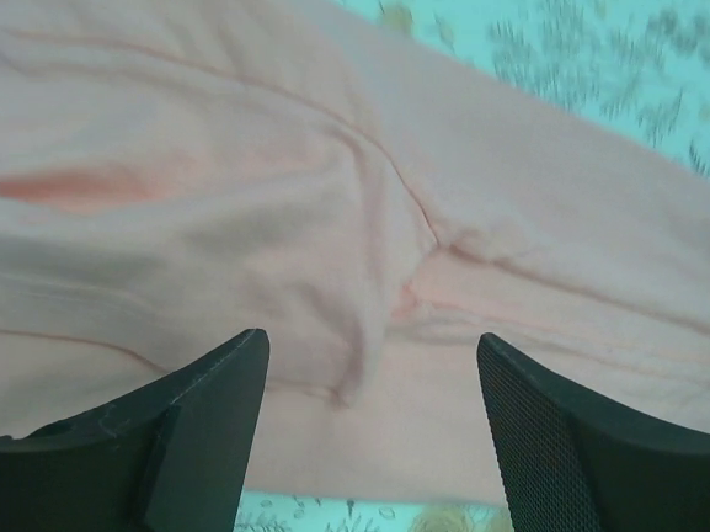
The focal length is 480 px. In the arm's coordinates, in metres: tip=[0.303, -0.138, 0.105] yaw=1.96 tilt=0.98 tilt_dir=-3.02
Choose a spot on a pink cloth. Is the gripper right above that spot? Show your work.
Pink cloth: pixel (225, 160)
Where the gripper would land: (309, 333)
Offset right in the image: about -0.038 m
Offset up in the image: about 0.074 m
Image right, in the arm's axes = (cos(yaw), sin(yaw)) = (cos(1.96), sin(1.96)) = (-0.379, 0.925)
Image up, in the arm's axes = (-sin(yaw), cos(yaw)) = (-0.925, -0.379)
Move = offset right * image right + offset up * image up = -0.038 * (-0.379, 0.925) + 0.074 * (-0.925, -0.379) = (-0.054, -0.063) m
Goal = tip + move = (0.303, -0.138) + (-0.054, -0.063) = (0.249, -0.201) m
Distance to move = sqrt((-0.054)^2 + (-0.063)^2) = 0.083 m
Lined up (within 0.02 m)? 0.083 >= 0.02, so no
